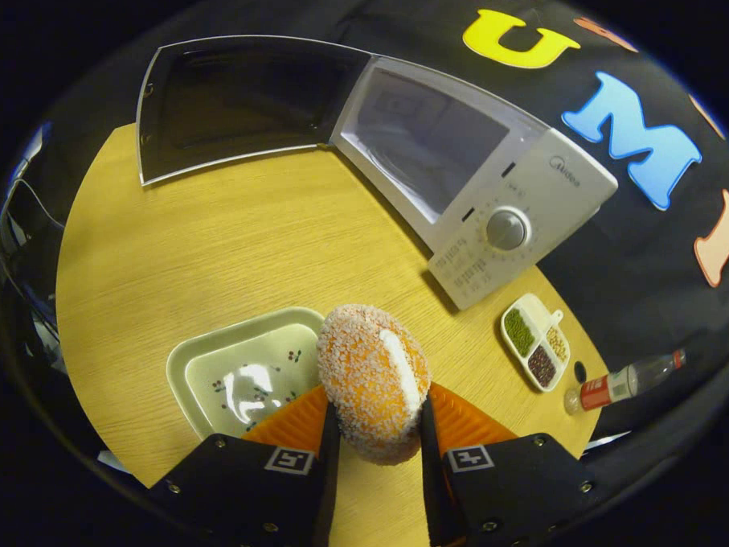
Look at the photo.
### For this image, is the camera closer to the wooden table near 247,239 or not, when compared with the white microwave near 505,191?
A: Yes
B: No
B

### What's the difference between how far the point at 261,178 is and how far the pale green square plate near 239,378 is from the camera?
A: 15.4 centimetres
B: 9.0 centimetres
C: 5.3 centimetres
A

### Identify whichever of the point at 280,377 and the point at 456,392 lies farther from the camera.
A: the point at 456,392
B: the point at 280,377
A

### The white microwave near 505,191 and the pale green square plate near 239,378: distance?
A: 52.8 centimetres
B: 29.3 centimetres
B

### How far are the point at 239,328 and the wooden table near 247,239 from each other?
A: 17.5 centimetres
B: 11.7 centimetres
B

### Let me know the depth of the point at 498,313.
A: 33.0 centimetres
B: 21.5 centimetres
A

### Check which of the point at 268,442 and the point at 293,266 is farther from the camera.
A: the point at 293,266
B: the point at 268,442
A

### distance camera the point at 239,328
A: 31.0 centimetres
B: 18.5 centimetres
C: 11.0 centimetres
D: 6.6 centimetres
B

